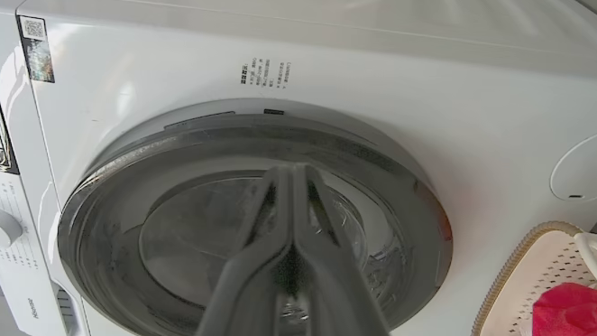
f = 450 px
need distance the surface at (480, 178) to the surface at (472, 265)
a. 0.055 m
b. 0.153 m
c. 0.091 m
b
Is the surface at (548, 98) nearer to the camera than the surface at (27, 282), or the other way round?
a. the surface at (548, 98)
b. the surface at (27, 282)
a
In this picture, how far from the camera is the surface at (472, 265)?
a. 2.567 m
b. 1.240 m
c. 5.315 m
d. 0.599 m
d
Compute the norm of the vector from the surface at (27, 282) to the surface at (548, 98).
a. 1.336 m
b. 0.619 m
b
